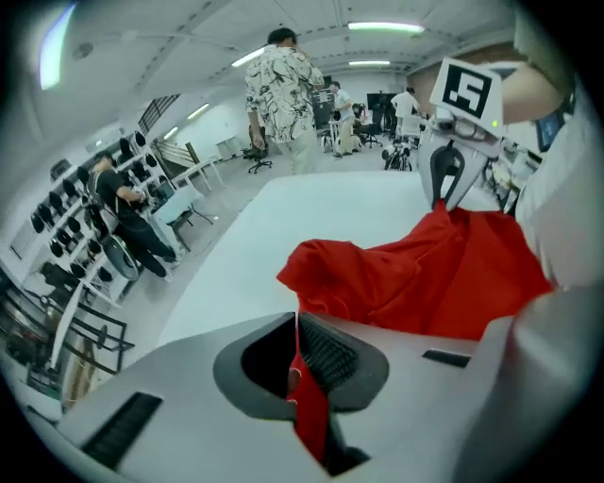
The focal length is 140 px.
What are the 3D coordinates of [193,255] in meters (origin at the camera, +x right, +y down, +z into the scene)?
(-1.337, 0.172, 1.575)

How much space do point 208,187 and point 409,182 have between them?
4089 mm

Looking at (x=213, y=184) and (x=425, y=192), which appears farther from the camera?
(x=213, y=184)

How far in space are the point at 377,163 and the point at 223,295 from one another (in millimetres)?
3362

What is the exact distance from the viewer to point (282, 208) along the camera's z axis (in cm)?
30.6

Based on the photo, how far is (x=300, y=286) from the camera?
14.4cm

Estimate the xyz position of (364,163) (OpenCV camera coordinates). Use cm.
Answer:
(136.4, -162.4, 259.2)

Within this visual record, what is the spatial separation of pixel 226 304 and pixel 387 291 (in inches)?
7.81

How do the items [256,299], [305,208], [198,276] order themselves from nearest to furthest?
[256,299]
[198,276]
[305,208]

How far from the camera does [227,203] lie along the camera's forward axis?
7.835ft

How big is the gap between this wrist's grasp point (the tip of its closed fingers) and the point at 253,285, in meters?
0.105

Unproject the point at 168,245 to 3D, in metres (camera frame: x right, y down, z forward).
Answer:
(-1.554, 0.048, 1.348)

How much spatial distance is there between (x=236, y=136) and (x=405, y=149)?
5.285 meters

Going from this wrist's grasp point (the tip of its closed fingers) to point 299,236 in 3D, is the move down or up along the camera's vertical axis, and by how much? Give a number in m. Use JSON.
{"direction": "up", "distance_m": 0.062}

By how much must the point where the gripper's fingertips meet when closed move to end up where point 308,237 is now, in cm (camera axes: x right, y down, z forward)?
(0.7, -6.1, 12.1)

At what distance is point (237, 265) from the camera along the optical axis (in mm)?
217

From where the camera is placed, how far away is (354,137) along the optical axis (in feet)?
9.473

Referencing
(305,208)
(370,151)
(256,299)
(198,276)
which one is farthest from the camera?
(370,151)

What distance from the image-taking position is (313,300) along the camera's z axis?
0.481 ft

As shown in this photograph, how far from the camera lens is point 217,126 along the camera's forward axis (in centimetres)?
402.5

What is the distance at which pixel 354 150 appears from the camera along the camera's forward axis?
3.130 m

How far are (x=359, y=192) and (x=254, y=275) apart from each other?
269mm

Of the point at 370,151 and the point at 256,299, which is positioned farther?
the point at 370,151

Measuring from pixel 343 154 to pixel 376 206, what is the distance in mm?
3703

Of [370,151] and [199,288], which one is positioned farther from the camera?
[370,151]

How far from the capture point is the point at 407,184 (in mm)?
285

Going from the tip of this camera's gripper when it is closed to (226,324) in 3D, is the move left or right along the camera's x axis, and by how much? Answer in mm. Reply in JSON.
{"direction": "left", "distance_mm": 97}
